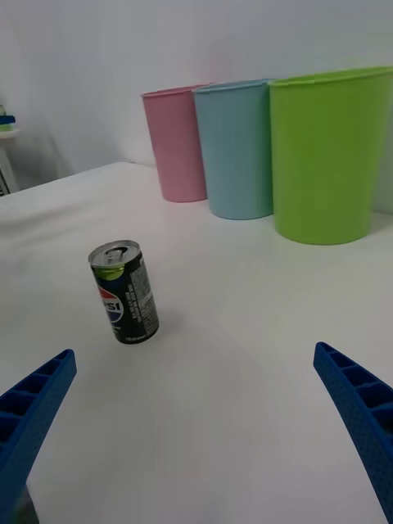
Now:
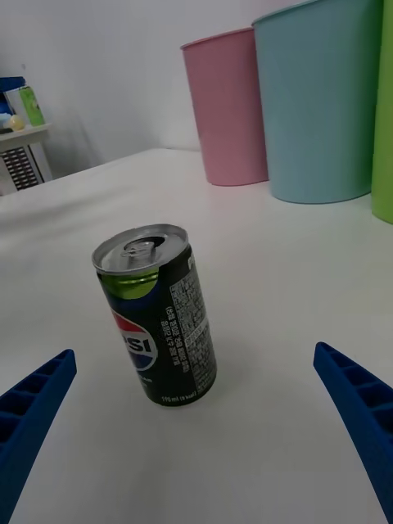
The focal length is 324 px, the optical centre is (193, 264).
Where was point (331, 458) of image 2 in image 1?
[212, 360]
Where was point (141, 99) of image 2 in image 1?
[107, 118]
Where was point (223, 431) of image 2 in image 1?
[159, 353]
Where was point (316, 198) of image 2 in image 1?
[239, 215]
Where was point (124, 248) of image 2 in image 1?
[106, 253]
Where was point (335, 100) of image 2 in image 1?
[247, 150]
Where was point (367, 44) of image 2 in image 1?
[265, 116]
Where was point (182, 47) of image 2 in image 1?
[142, 96]
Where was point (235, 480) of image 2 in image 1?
[164, 372]
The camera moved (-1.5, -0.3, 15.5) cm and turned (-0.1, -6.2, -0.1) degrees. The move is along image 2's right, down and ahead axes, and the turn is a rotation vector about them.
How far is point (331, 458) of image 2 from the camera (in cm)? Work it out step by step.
Match in image 1: (212, 360)
Lens distortion: small
With the camera's turn undone = (212, 360) rotated by (0.1, 6.2, 0.1) degrees = (247, 361)
Parallax in y = 361 - 458 = -97 px
Pixels from centre = 361 - 264 = 97 px
Depth = (focal length · move down - pixels from centre · move ahead) / parallax = (324 · (-0.3) - 97 · 15.5) / (-97) = (-97.2 - 1503.5) / (-97) = -1600.7 / (-97) = 16.5 cm
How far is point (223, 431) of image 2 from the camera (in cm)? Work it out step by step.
Match in image 1: (159, 353)
Lens distortion: small
With the camera's turn undone = (159, 353) rotated by (0.1, 6.2, 0.1) degrees = (194, 352)
Parallax in y = 352 - 431 = -79 px
Pixels from centre = 352 - 264 = 88 px
Depth = (focal length · move down - pixels from centre · move ahead) / parallax = (324 · (-0.3) - 88 · 15.5) / (-79) = (-97.2 - 1364) / (-79) = -1461.2 / (-79) = 18.5 cm
